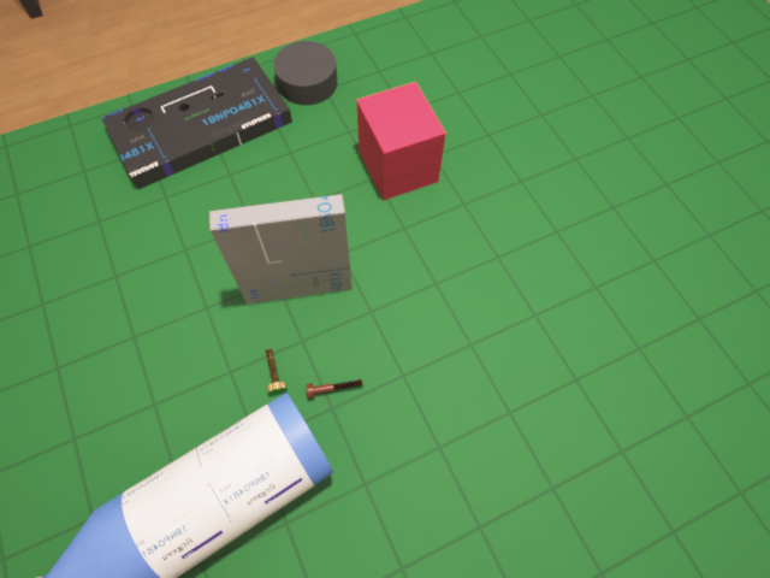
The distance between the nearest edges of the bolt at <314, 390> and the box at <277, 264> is 75 mm.
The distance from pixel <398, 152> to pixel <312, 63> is 162 mm.
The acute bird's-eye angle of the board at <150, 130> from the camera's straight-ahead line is 58 deg.
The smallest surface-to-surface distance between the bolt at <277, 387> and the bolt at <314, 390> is 14 mm.
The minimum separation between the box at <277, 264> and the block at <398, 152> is 79 mm.
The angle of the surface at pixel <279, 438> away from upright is 89 deg.
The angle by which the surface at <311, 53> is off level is 0 deg.
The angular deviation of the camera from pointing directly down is 26 deg.
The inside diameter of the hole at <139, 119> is 28 mm.
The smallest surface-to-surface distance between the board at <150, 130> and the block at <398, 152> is 73 mm.
